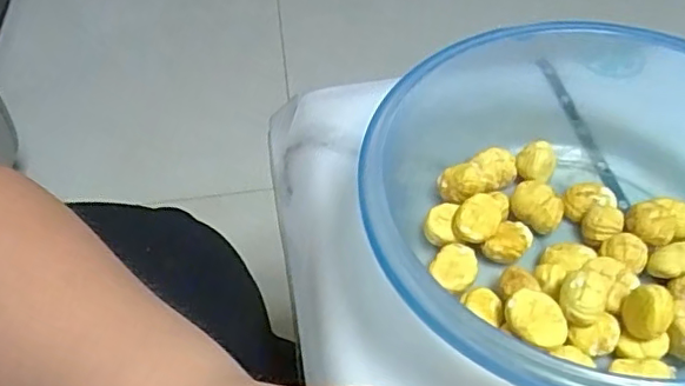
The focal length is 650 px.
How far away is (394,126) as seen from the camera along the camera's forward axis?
33.2 cm

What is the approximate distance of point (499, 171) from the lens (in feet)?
1.239

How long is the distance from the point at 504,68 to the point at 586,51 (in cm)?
5.7

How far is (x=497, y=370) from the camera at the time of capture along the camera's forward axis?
241 mm

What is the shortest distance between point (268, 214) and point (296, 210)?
0.614 m

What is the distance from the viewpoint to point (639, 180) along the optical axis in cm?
38.7

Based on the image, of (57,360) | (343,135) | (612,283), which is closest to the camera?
(57,360)

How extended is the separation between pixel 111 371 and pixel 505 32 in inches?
10.76

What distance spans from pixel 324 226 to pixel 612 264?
0.161 meters

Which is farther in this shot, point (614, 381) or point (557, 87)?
point (557, 87)

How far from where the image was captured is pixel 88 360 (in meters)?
0.220

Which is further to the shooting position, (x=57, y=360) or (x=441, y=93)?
(x=441, y=93)

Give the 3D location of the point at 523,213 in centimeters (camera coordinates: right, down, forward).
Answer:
(10.0, 1.1, 35.9)

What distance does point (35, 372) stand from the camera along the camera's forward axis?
0.223 m

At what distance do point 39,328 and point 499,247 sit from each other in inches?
8.66

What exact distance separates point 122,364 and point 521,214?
0.228m

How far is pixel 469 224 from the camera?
0.339 metres

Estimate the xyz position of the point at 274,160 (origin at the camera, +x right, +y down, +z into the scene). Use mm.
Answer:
(-46, -22, 439)

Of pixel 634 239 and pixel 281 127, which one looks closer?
pixel 634 239

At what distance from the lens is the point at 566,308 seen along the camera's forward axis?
0.983 ft

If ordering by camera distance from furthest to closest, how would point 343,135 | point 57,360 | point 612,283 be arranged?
point 343,135 > point 612,283 > point 57,360

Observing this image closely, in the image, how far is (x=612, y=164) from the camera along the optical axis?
39.2cm

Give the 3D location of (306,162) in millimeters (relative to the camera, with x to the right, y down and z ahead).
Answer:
(-23, -19, 421)
